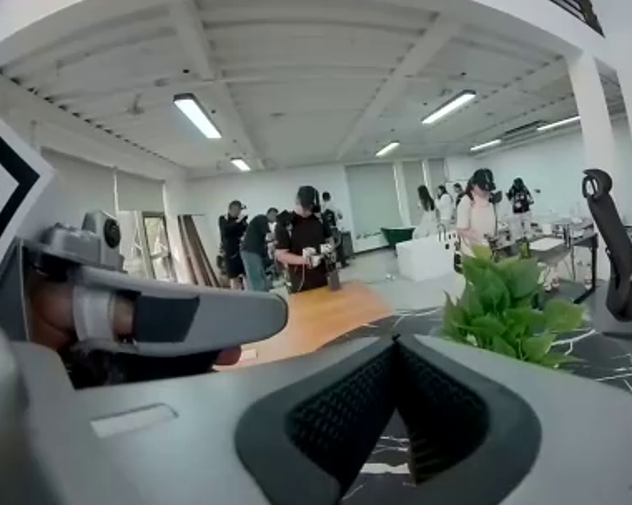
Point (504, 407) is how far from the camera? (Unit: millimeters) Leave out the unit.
57
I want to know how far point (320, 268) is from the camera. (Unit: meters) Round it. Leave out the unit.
2.15
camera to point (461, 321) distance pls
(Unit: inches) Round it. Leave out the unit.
12
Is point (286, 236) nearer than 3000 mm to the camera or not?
yes
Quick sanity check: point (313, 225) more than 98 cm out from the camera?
yes
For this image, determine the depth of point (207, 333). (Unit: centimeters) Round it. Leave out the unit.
13
